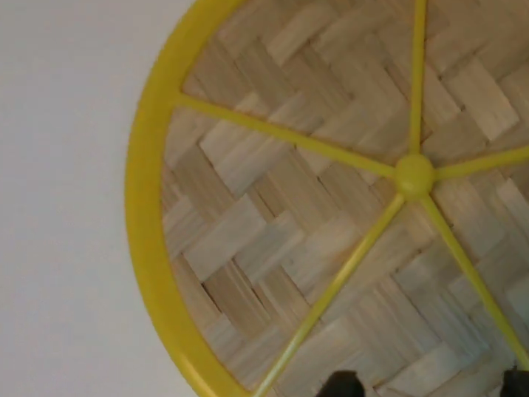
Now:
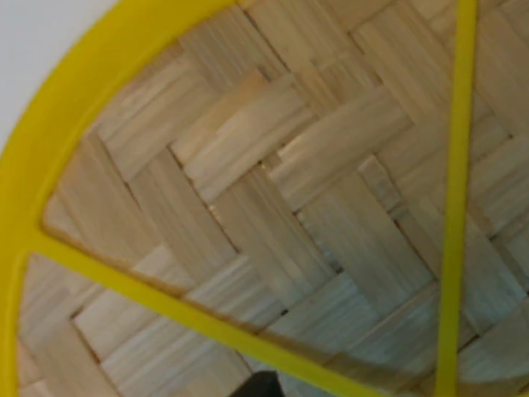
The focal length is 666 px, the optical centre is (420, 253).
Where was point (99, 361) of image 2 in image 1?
[213, 165]
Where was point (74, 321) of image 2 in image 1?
[199, 144]
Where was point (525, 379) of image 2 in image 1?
[460, 155]
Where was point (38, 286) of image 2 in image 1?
[178, 120]
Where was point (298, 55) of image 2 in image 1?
out of view
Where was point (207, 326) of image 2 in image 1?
[278, 131]
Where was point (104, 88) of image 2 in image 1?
[221, 11]
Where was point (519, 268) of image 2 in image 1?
[455, 95]
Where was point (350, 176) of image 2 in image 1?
[359, 49]
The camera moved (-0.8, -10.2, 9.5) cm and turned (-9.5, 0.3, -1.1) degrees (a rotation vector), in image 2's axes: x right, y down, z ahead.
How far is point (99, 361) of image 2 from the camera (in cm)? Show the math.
In image 1: (213, 165)
Lens distortion: small
Without the rotation = (213, 165) rotated by (9.5, -0.3, 1.1) degrees = (204, 45)
Parallax in y = 45 - 361 = -316 px
Pixels from centre = 45 - 253 = -208 px
Depth = (focal length * move down - pixels from centre * move ahead) / parallax = (666 * (-10.2) - (-208) * 9.5) / (-316) = (-6793.2 - (-1976)) / (-316) = -4817.2 / (-316) = 15.2 cm
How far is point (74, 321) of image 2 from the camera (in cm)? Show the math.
In image 1: (199, 144)
Lens distortion: small
Without the rotation = (199, 144) rotated by (9.5, -0.3, 1.1) degrees = (189, 21)
Parallax in y = 21 - 321 = -300 px
Pixels from centre = 21 - 253 = -232 px
Depth = (focal length * move down - pixels from centre * move ahead) / parallax = (666 * (-10.2) - (-232) * 9.5) / (-300) = (-6793.2 - (-2204)) / (-300) = -4589.2 / (-300) = 15.3 cm
